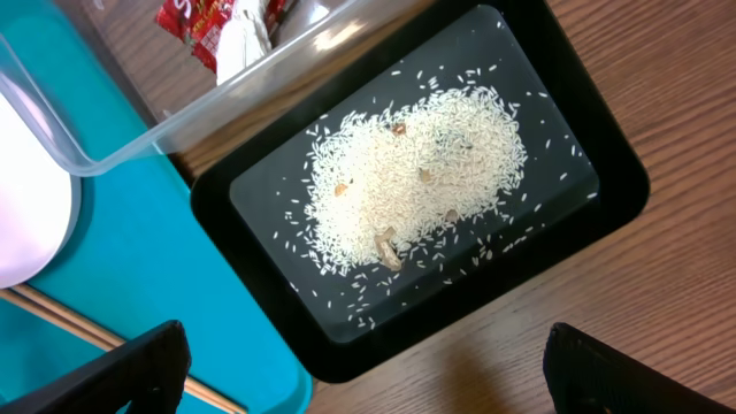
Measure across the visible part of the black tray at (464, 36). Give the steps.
Real span ≈ 27.5 cm
Edges: (244, 282), (589, 79)
Apparent span = √((589 − 244)² + (282 − 79)²) = 400 px
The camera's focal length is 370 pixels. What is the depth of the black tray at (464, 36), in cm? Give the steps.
Distance from the camera = focal length × real span / apparent span = 370 × 27.5 / 400 = 25.4 cm
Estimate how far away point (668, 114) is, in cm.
26.9
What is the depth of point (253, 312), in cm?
32.1
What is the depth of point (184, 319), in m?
0.328
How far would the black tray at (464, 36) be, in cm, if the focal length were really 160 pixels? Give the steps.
Distance from the camera = focal length × real span / apparent span = 160 × 27.5 / 400 = 11.0 cm
